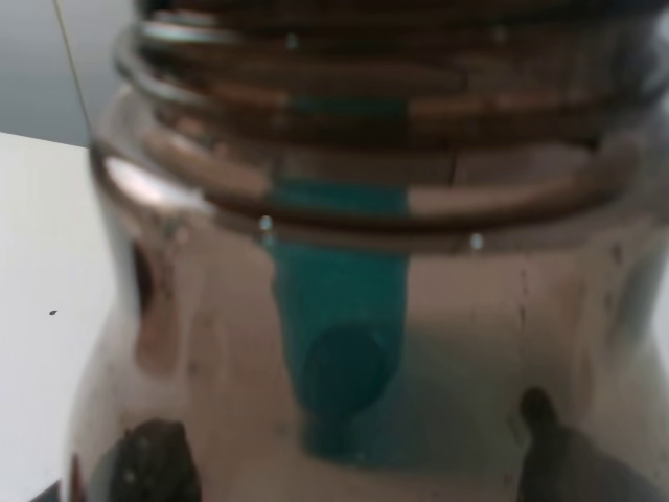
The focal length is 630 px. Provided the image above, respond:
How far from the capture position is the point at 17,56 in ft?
1.982

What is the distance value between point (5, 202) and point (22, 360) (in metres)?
0.155

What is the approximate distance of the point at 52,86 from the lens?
2.027ft

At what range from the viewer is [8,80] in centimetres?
62.4

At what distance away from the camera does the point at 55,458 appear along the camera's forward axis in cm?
26.4

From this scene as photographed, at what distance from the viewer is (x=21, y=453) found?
26.8 cm

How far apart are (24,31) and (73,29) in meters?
0.048

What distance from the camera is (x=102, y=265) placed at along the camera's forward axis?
1.199 feet

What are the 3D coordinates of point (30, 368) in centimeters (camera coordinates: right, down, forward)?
(-14.6, 5.5, 30.6)

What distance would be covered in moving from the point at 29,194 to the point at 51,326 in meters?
0.141

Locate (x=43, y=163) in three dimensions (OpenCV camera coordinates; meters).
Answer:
(-0.211, -0.064, 0.463)

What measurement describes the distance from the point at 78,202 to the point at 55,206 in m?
0.014

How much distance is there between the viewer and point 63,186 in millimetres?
437

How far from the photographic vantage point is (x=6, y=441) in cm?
27.3

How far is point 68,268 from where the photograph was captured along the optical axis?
36.6 centimetres

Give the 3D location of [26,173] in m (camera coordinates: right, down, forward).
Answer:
(-0.218, -0.056, 0.453)
